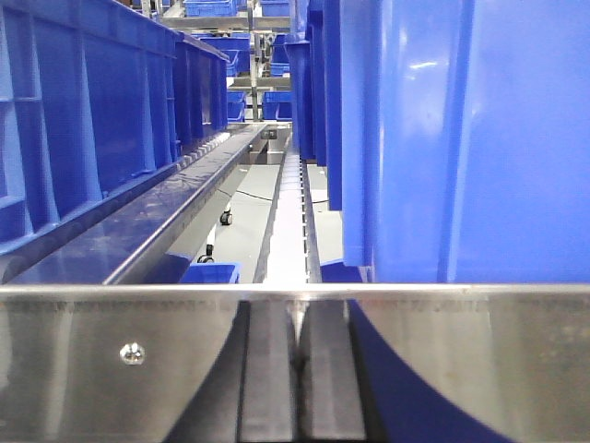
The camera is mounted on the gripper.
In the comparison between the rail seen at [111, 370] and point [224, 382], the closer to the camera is point [224, 382].
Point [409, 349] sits 19.7 centimetres from the camera.
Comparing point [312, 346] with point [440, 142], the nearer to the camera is point [312, 346].
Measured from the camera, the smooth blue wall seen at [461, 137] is 18.4 centimetres away.
